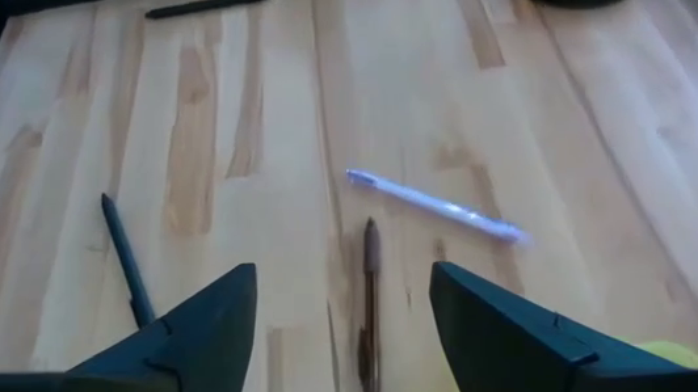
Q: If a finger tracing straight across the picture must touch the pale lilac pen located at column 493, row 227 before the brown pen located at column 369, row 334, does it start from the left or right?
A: right
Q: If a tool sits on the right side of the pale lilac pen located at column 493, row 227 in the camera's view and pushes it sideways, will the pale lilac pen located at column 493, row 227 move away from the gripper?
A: no
